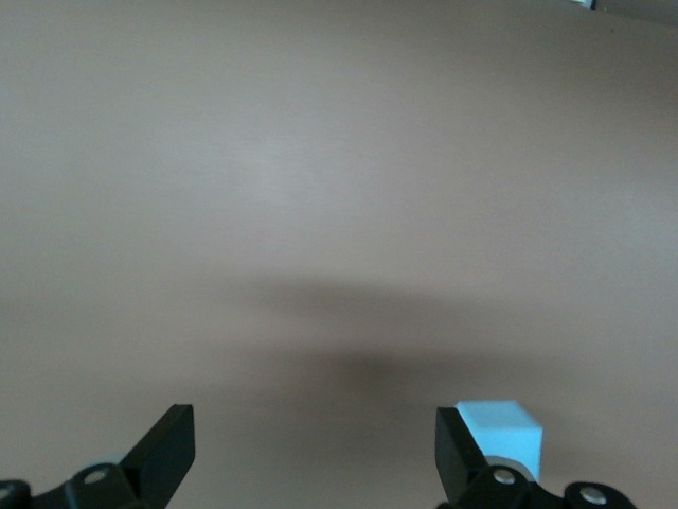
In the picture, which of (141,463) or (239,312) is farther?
(239,312)

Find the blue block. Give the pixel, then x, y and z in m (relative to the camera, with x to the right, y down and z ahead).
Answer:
(504, 429), at (0.142, 0.149, 0.356)

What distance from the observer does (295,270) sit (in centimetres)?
40.2

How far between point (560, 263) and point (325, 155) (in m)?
0.26

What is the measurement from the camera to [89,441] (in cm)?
40.8

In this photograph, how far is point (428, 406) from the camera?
42.1cm

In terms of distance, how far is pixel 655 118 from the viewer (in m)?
0.40

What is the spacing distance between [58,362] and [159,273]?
0.13 meters

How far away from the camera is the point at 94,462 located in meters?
0.41

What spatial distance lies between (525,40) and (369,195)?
21.1 centimetres

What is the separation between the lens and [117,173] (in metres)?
0.39

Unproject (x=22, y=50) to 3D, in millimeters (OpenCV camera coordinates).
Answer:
(-291, -190, 372)

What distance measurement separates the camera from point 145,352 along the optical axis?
403 mm

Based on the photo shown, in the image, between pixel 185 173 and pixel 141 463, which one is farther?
pixel 185 173

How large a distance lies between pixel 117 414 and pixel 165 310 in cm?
11.8

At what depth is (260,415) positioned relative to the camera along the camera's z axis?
414mm

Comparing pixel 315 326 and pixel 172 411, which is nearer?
pixel 172 411

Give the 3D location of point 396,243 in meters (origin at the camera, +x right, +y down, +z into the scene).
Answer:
(0.053, -0.015, 0.404)
